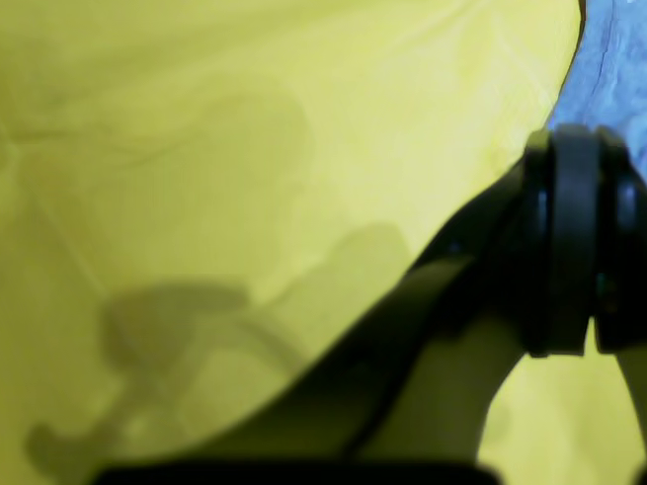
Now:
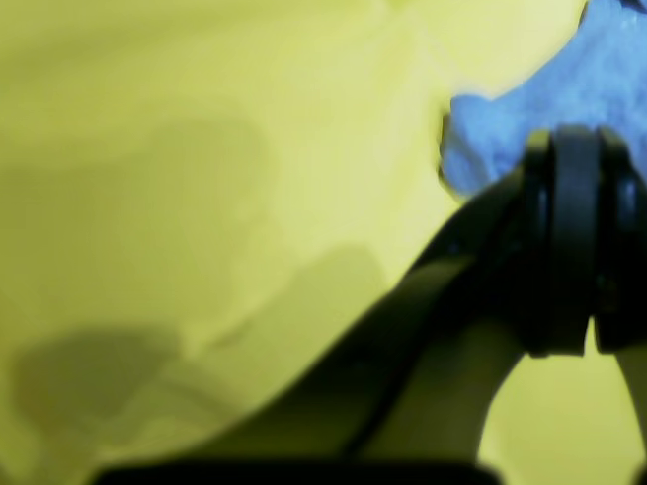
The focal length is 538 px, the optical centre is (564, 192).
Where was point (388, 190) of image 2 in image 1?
[465, 173]
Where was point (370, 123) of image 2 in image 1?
[449, 107]
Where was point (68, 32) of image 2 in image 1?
[177, 16]
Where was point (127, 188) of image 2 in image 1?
[231, 165]
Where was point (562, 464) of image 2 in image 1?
[627, 448]
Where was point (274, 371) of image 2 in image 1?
hidden
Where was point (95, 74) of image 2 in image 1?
[201, 57]
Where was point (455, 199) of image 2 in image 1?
hidden
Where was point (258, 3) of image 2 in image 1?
out of view
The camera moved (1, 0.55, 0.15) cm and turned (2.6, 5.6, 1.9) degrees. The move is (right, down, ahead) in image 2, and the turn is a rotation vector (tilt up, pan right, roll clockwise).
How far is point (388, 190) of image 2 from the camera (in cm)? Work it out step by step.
Same point in image 1: (465, 173)
Lens distortion: small
With the camera's turn undone = (465, 173) rotated by (-2.6, -5.6, -1.9) degrees = (409, 202)
Shift in x = 409 − 388 = 21 px
Pixels from centre = 409 − 564 = -155 px
Depth = (focal length × move right − pixels from centre × move ahead) / shift = (538 × 1 − (-155) × 0.15) / 21 = (538 − (-23.25)) / 21 = 561.25 / 21 = 26.7 cm
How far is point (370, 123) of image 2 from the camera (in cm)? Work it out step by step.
Same point in image 1: (449, 107)
Lens distortion: small
With the camera's turn undone = (449, 107) rotated by (-2.6, -5.6, -1.9) degrees = (391, 135)
Shift in x = 391 − 370 = 21 px
Pixels from centre = 391 − 564 = -173 px
Depth = (focal length × move right − pixels from centre × move ahead) / shift = (538 × 1 − (-173) × 0.15) / 21 = (538 − (-25.95)) / 21 = 563.95 / 21 = 26.9 cm
